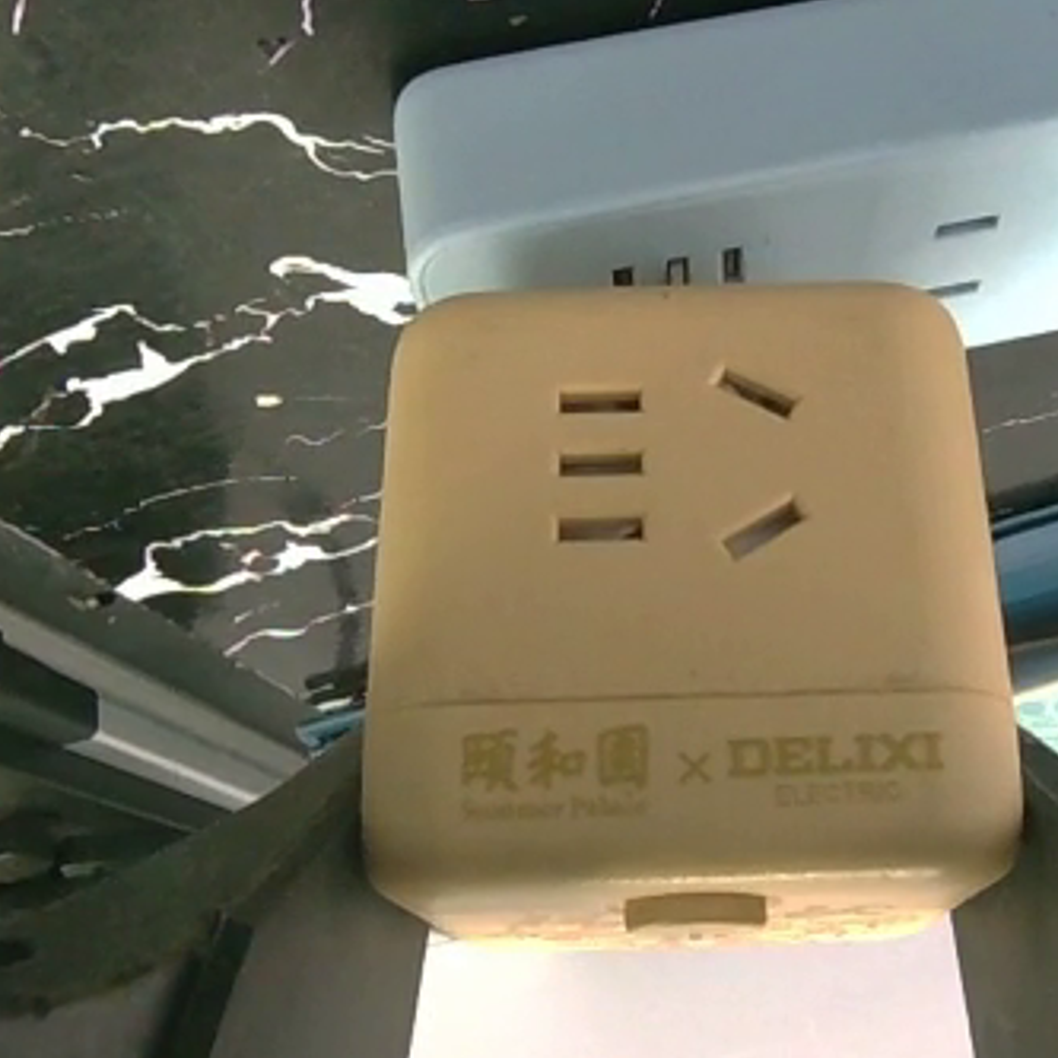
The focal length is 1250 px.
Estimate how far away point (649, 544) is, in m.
0.12
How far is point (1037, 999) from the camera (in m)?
0.10
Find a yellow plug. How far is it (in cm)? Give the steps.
Pixel: (694, 700)
Endpoints: (680, 292), (694, 940)
Apparent size = sqrt((694 - 680)^2 + (940 - 292)^2) = 648 px
Physical size: about 6.2 cm
Depth = focal length * physical size / apparent size = 1250 * 6.2 / 648 = 12.0 cm
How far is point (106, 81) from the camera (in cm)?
13.5
